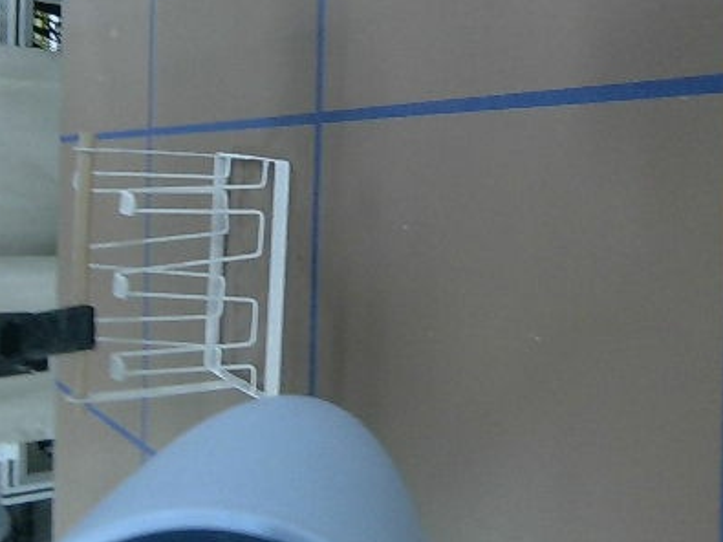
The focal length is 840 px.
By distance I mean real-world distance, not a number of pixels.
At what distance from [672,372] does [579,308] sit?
0.070 meters

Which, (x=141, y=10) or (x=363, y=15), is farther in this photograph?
(x=141, y=10)

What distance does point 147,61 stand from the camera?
39.08 inches

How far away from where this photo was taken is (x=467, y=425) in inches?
23.35

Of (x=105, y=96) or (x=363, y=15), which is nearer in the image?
(x=363, y=15)

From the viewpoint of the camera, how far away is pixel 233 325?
0.830m

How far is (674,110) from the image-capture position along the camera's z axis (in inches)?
17.61

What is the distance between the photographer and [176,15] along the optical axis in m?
0.932

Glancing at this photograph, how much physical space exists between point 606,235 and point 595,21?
4.96 inches

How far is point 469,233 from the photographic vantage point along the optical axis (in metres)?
0.588

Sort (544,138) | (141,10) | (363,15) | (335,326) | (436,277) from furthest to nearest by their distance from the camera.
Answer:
1. (141,10)
2. (335,326)
3. (363,15)
4. (436,277)
5. (544,138)

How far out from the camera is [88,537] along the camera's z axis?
13.2cm

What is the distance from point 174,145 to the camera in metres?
0.927

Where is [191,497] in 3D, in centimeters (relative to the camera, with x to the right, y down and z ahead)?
(-2.7, 3.6, 14.0)

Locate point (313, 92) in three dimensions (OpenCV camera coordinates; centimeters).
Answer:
(-4.1, -15.2, 71.1)

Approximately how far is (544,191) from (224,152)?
39.9 centimetres

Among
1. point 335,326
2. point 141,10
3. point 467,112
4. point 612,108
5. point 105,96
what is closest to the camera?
point 612,108

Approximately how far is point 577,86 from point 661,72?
57 millimetres

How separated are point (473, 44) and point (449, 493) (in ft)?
1.037

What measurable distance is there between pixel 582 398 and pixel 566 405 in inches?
0.55

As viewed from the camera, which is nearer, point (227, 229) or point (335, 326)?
point (335, 326)

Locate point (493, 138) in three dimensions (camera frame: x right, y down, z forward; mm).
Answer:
(88, -89, 558)

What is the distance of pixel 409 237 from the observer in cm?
64.1
